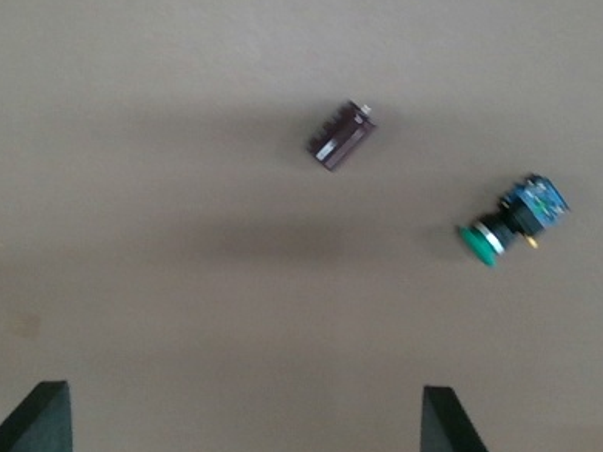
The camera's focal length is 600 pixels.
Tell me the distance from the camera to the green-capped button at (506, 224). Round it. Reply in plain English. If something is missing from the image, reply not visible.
In camera coordinates, the green-capped button at (506, 224) has a depth of 47 cm.
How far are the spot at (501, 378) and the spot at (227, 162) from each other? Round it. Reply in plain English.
The spot at (501, 378) and the spot at (227, 162) sit about 30 cm from each other.
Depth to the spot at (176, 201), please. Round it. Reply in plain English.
The z-distance from the camera to the spot at (176, 201) is 49 cm.
